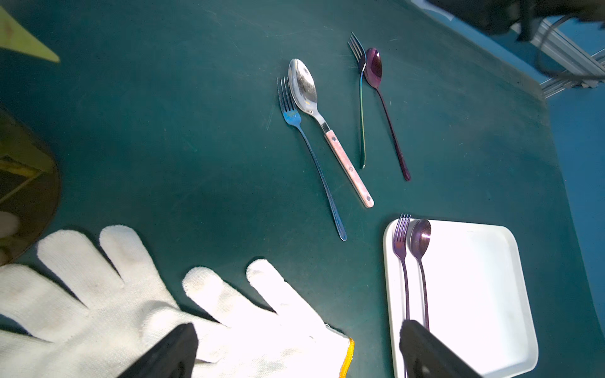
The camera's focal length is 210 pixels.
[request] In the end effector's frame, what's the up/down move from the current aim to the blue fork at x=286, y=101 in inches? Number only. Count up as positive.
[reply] +2.8
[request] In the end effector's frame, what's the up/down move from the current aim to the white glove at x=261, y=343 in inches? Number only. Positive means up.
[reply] -5.0
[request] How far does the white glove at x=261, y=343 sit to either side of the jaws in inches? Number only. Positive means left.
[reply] +1.5
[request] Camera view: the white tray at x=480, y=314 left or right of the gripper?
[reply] right
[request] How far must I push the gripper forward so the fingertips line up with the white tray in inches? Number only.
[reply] 6.4
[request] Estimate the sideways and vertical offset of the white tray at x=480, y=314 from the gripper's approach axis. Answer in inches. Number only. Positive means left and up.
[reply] [-11.4, -8.4]
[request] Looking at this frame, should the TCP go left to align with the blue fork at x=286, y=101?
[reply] yes
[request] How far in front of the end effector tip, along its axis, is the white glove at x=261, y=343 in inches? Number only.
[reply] 2.6
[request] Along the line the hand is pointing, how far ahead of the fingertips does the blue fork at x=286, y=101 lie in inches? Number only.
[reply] 9.8
